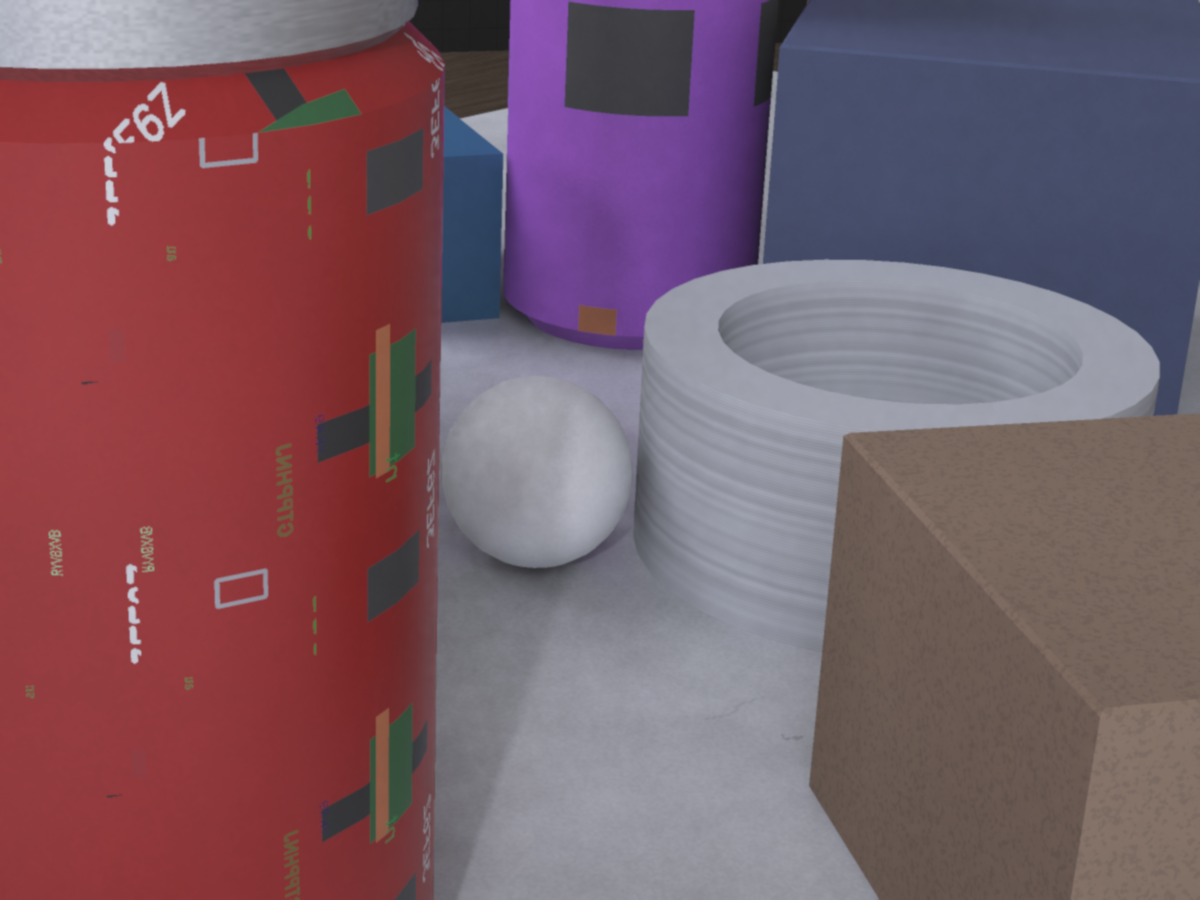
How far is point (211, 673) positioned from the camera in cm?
23.6

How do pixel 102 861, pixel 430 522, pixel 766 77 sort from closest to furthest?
pixel 102 861, pixel 430 522, pixel 766 77

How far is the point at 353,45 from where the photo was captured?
226 mm

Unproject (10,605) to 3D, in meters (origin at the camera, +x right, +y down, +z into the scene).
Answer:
(-0.067, 0.018, 0.227)

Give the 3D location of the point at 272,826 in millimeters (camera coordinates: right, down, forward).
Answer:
(-40, 46, 248)

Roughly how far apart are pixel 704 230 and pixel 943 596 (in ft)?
0.85

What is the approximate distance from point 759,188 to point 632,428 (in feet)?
0.30

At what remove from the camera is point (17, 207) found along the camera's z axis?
0.686ft

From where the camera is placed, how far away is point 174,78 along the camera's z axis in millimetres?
213

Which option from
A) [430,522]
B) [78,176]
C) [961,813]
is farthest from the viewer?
[961,813]

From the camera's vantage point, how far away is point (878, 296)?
0.46m

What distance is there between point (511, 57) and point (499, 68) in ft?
11.42

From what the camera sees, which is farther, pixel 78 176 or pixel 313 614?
pixel 313 614

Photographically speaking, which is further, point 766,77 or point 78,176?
point 766,77

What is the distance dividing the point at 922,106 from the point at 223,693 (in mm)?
283

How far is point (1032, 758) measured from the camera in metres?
0.26

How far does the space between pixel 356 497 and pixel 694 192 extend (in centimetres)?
30.0

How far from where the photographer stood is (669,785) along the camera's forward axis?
0.35 metres

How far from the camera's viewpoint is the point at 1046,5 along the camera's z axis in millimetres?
534

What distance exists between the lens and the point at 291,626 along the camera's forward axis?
0.786ft

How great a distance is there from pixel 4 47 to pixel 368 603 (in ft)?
0.27

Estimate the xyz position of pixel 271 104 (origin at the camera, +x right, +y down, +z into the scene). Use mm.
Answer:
(-35, -37, 217)
